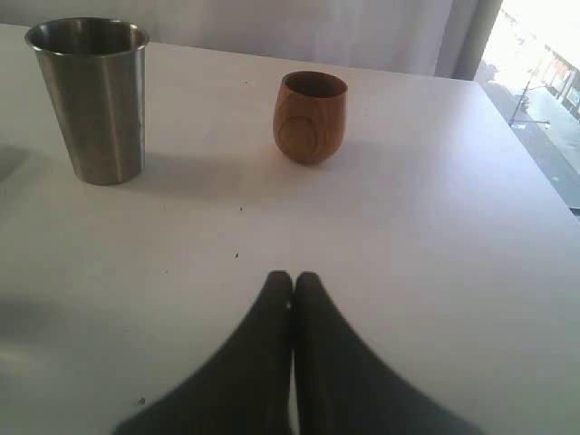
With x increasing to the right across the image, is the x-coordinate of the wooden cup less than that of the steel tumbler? no
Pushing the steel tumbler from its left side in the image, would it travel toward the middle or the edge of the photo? the middle
